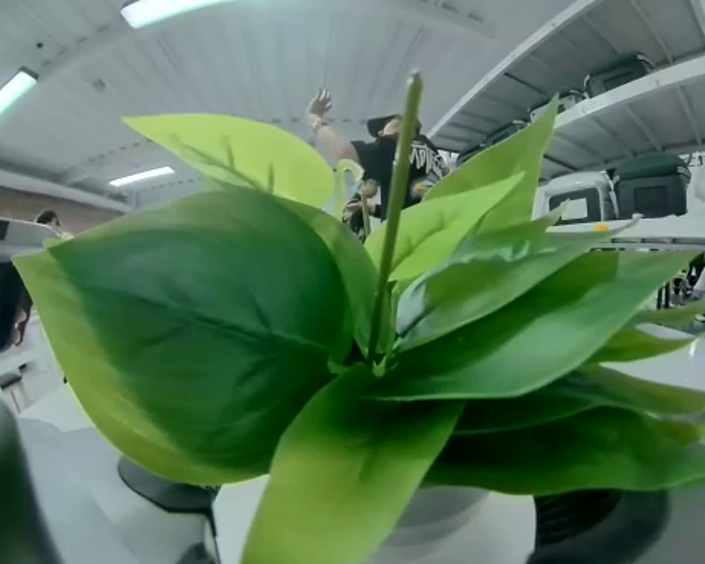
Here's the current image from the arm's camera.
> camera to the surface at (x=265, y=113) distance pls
2845 millimetres.
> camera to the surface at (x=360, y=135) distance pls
3437 millimetres.
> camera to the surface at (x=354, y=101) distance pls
2755 millimetres.
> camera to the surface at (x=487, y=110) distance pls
1246 millimetres.
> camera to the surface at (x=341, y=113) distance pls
3031 millimetres.
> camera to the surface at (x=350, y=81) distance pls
2365 millimetres.
